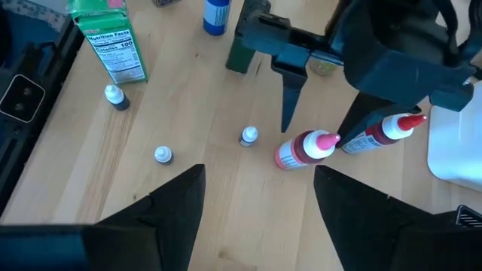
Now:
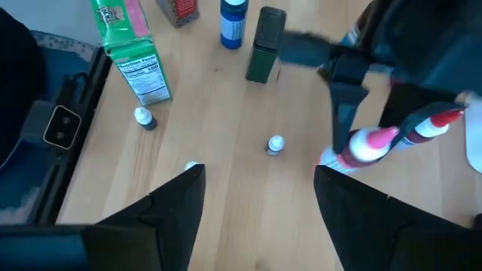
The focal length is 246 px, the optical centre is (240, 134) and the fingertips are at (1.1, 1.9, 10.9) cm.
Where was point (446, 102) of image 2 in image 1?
[403, 106]
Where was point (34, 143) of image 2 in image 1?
out of view
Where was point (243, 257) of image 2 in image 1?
[207, 245]
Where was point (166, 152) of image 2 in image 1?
[136, 134]
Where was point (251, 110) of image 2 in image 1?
[229, 99]
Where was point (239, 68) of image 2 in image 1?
[220, 55]
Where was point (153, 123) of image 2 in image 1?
[124, 103]
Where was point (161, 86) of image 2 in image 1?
[136, 66]
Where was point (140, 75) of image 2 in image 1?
[112, 50]
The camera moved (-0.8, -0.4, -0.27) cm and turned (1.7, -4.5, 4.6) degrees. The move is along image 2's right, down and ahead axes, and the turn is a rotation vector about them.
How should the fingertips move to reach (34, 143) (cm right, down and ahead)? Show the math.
Match in image 1: out of view, so can't triangulate
Depth: about 25.3 cm
Right of the camera: about -21.5 cm
Down from the camera: about 1.0 cm
Offset = (right, down, depth) - fingertips = (-21.5, 1.0, 25.3) - (1.1, 1.9, 10.9) = (-22.6, -0.9, 14.4) cm
Between the fingers? no
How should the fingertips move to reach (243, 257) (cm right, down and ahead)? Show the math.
Match in image 1: (207, 245)
Lens distortion: small
With the camera's turn undone = (207, 245) rotated by (-1.7, 4.5, -4.6) degrees = (236, 255)
Shift in x = 236 - 243 = -7 px, too small to triangulate
Depth: about 28.7 cm
Right of the camera: about 0.4 cm
Down from the camera: about 14.5 cm
Offset = (right, down, depth) - fingertips = (0.4, 14.5, 28.7) - (1.1, 1.9, 10.9) = (-0.7, 12.6, 17.8) cm
Between the fingers? no
